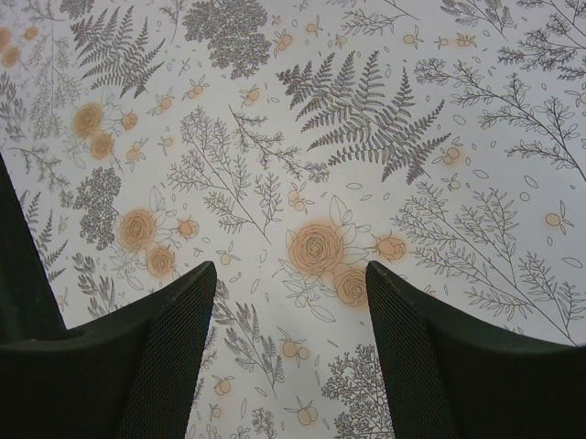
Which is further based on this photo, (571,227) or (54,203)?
(54,203)

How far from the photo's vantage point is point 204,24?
36.1cm

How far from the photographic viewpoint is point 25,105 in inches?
16.36

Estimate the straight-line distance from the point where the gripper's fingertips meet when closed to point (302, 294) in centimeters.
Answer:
13.0

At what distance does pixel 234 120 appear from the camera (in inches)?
12.81

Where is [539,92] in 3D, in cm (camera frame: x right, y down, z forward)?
(17.6, -9.4, 25.5)

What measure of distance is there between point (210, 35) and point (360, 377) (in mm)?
339

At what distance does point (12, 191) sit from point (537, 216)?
0.50 metres

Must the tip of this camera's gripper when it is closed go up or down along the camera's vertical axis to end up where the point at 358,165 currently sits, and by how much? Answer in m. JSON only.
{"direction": "up", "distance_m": 0.064}

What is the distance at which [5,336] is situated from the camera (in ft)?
1.15

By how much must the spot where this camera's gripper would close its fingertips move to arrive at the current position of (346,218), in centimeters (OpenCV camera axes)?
(4.2, -2.3, 12.8)

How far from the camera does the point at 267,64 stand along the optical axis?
1.076 feet

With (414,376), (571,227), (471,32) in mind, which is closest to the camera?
(414,376)

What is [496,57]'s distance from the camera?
269 mm

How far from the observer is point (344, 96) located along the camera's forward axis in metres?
0.30

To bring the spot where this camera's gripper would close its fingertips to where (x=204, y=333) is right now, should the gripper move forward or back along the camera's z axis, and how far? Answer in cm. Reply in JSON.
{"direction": "back", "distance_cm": 2.2}

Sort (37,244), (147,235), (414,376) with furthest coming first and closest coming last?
(37,244)
(147,235)
(414,376)

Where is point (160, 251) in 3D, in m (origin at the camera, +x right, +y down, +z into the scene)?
(-0.118, 0.024, 0.319)

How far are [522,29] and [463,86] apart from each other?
6.0 cm

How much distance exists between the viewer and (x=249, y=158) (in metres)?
0.31

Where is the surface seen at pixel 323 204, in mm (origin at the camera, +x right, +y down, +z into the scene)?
(24, -15, 284)

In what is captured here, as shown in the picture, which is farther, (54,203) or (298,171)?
(54,203)

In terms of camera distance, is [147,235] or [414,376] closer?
[414,376]

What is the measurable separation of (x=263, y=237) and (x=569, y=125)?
0.23 meters

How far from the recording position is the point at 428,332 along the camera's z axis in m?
0.08

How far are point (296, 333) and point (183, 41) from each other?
30.6 cm

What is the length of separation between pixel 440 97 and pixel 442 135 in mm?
32
